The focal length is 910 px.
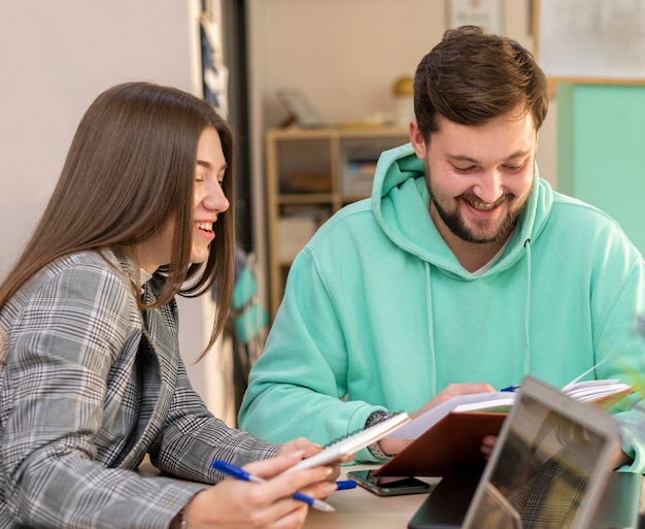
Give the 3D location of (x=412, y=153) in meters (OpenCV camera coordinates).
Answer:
(0.18, -0.22, 1.79)

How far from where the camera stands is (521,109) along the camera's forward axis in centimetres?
156

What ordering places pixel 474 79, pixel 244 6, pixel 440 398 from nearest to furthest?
pixel 440 398 < pixel 474 79 < pixel 244 6

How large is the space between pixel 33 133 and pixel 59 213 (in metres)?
1.19

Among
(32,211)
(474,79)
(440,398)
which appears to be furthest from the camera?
(32,211)

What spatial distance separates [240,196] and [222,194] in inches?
148

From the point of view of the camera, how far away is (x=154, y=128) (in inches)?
47.7

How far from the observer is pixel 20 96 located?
2.28 meters

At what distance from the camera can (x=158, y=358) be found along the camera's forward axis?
1230 millimetres

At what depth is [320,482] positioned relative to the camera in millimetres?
1051

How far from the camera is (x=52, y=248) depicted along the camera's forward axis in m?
1.17

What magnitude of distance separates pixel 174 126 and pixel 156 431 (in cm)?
42

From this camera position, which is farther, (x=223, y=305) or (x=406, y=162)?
(x=406, y=162)

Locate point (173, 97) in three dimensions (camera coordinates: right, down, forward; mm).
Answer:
(-207, -232, 1267)

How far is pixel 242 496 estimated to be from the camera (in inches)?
37.5

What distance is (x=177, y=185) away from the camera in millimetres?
1207

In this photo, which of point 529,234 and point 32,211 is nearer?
point 529,234

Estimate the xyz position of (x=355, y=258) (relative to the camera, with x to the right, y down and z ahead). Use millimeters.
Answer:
(63, -12, 1702)

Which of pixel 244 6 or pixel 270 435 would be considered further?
pixel 244 6

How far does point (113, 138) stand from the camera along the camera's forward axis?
3.96 ft

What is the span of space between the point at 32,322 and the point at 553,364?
3.12 ft

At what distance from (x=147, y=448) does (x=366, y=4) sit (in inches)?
201

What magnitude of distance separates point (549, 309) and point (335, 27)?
15.4ft
